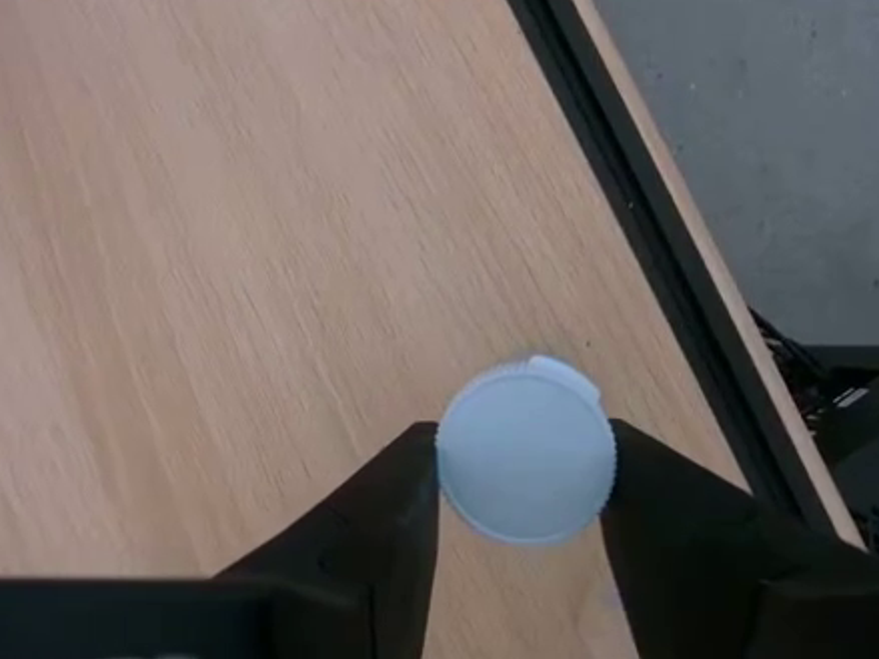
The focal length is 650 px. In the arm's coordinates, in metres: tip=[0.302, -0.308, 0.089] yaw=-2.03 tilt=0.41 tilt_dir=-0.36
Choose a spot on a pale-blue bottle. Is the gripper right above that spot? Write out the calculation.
Pale-blue bottle: at (527, 451)
Spot straight below the gripper: (514, 446)
Error right in the picture: about 0.000 m
Error up in the picture: about 0.001 m
Picture right, in the arm's axes = (cos(yaw), sin(yaw)) = (cos(-2.03), sin(-2.03)) = (-0.443, -0.896)
Picture up, in the arm's axes = (-sin(yaw), cos(yaw)) = (0.896, -0.443)
Move = error right * picture right + error up * picture up = 0.000 * (-0.443, -0.896) + 0.001 * (0.896, -0.443) = (0.001, 0.000) m
Target = tip + move = (0.302, -0.308) + (0.001, 0.000) = (0.303, -0.308) m
Distance to move = sqrt(0.001^2 + 0.000^2) = 0.001 m
Lined up (within 0.02 m)? 0.001 < 0.02, so yes
